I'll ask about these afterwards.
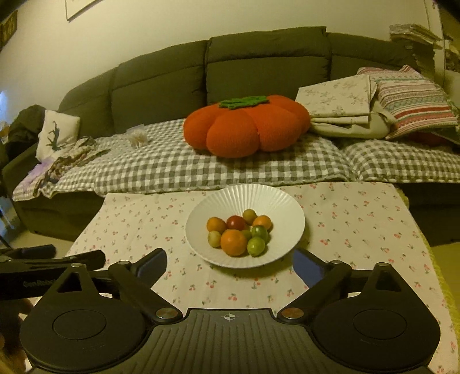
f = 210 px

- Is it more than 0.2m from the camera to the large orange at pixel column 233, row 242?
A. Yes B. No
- A
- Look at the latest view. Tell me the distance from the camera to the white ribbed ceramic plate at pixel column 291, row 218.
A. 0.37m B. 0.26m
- A
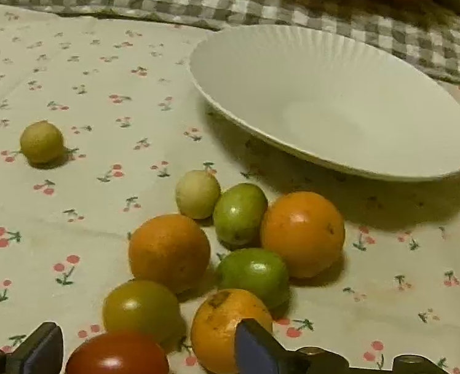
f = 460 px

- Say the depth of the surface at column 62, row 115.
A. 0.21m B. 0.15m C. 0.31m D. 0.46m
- C
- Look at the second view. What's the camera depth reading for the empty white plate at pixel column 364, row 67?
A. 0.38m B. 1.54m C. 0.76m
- A
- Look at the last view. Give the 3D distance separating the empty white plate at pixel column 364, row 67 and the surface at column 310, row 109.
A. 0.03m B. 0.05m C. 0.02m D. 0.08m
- D
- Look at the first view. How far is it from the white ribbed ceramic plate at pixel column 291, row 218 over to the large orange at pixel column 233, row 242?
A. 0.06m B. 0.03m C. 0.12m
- C
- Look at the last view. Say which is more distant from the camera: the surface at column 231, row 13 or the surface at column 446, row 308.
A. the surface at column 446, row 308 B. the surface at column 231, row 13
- B
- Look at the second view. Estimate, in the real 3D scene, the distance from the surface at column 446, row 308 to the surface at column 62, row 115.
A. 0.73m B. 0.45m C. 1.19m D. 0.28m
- D
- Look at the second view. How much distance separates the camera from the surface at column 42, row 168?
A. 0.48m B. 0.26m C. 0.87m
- B
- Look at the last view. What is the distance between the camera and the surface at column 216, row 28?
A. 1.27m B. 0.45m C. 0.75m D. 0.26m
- B
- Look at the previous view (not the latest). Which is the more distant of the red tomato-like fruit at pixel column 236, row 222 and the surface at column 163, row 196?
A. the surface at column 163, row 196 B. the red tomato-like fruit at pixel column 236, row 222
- A
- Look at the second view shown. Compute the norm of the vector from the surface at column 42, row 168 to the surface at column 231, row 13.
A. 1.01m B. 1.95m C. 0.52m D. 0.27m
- D
